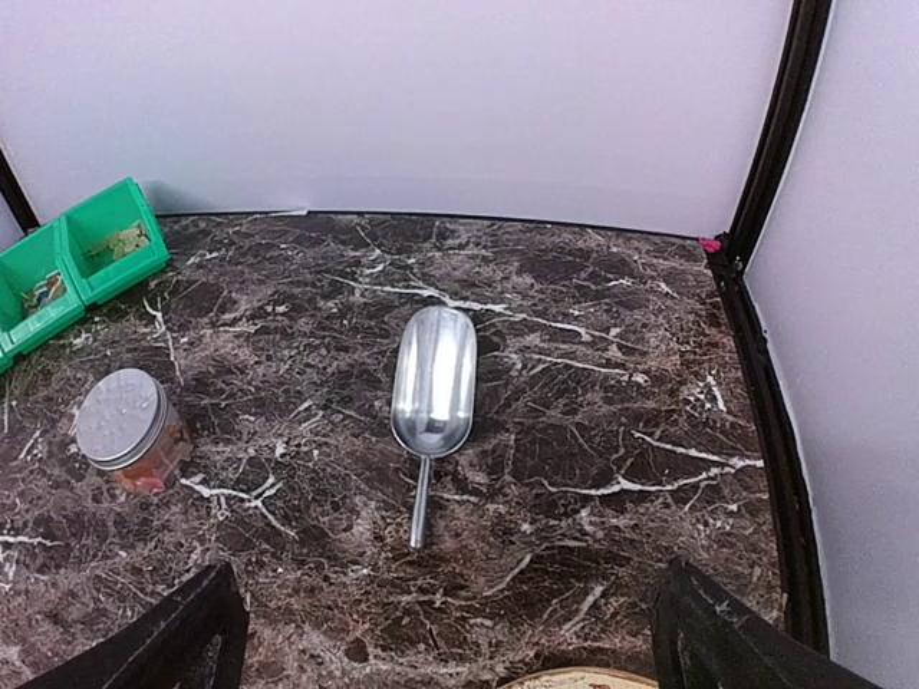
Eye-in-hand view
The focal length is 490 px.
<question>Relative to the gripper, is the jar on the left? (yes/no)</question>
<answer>yes</answer>
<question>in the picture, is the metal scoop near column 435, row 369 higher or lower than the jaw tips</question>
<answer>higher</answer>
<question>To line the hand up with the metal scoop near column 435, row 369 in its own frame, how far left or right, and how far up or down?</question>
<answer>left by 9 mm; down by 78 mm</answer>
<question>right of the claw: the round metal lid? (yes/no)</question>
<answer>no</answer>
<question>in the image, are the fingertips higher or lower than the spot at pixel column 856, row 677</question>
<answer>higher</answer>
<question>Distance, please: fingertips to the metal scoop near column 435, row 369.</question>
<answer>257 mm</answer>
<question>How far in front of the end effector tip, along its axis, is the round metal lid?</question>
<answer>202 mm</answer>
